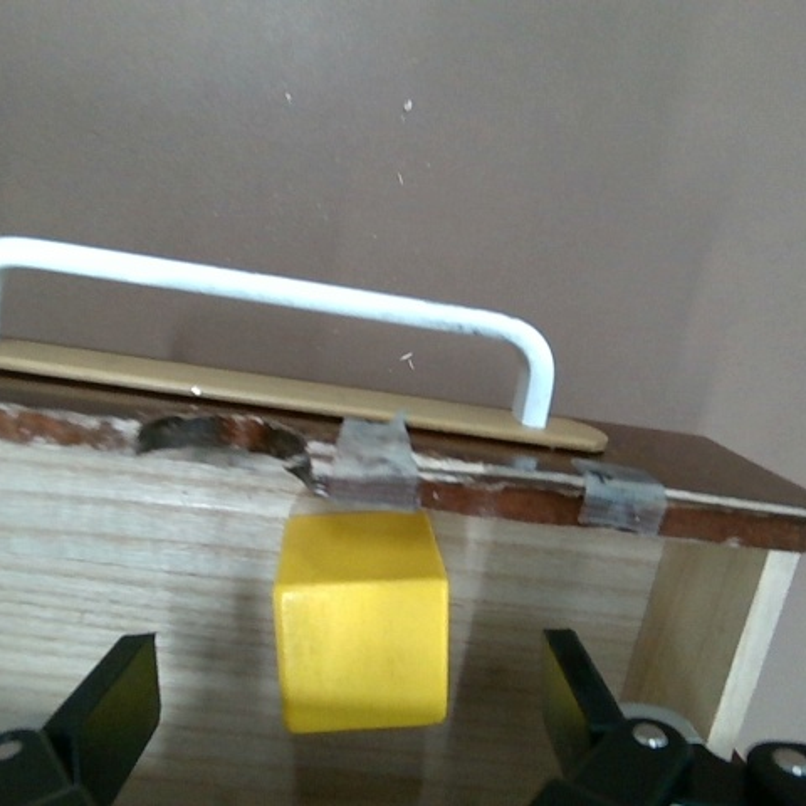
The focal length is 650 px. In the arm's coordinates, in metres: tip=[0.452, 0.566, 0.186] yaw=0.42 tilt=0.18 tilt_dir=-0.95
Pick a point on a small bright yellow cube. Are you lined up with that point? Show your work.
Small bright yellow cube: at (360, 618)
Going straight down, the gripper lands at: (351, 607)
Error right in the picture ≈ 0.002 m
Error up in the picture ≈ -0.004 m
Picture right, in the arm's axes = (cos(yaw), sin(yaw)) = (cos(0.42), sin(0.42)) = (0.913, 0.408)
Picture up, in the arm's axes = (-sin(yaw), cos(yaw)) = (-0.408, 0.913)
Move = error right × picture right + error up × picture up = 0.002 × (0.913, 0.408) + (-0.004) × (-0.408, 0.913) = (0.003, -0.003) m
New position = tip + move = (0.452, 0.566) + (0.003, -0.003) = (0.455, 0.563) m
Length of the move = √(0.003² + (-0.003)²) = 0.004 m
Lined up (within 0.02 m)? 0.004 < 0.02, so yes
